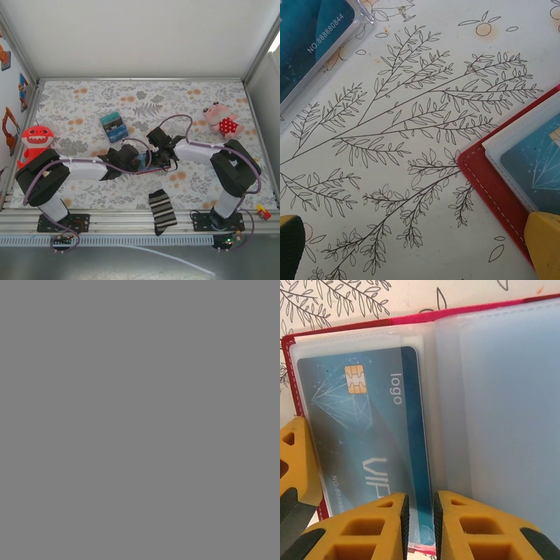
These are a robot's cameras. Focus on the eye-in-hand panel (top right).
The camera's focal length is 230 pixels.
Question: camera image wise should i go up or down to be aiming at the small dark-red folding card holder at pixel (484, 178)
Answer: up

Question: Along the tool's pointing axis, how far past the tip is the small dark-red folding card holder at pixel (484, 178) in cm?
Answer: 1.7 cm

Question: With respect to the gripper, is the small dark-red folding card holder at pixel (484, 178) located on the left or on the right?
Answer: right

